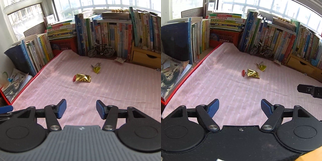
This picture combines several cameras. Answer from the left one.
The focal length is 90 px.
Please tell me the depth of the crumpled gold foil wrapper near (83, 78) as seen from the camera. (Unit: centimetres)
44.4
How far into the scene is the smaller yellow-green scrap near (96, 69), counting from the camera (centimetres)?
47.4
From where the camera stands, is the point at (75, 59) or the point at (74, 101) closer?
point at (74, 101)
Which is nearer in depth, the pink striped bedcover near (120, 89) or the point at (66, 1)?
pink striped bedcover near (120, 89)
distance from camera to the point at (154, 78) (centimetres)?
36.8
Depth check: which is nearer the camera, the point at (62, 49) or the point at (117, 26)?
point at (117, 26)
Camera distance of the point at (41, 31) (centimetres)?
71.8
